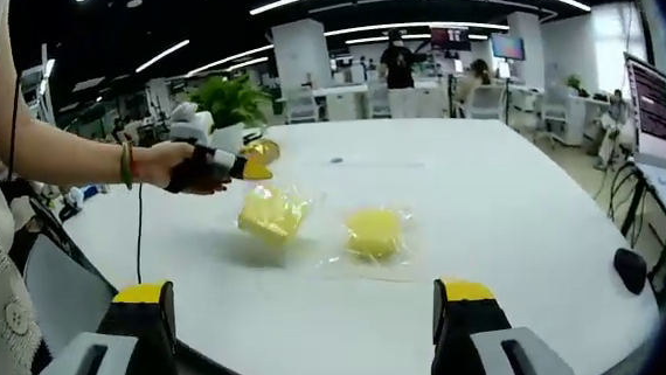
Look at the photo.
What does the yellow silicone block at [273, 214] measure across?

9.1 cm

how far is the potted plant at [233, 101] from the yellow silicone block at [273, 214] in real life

62.2 cm

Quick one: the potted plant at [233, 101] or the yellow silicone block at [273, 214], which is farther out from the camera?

the potted plant

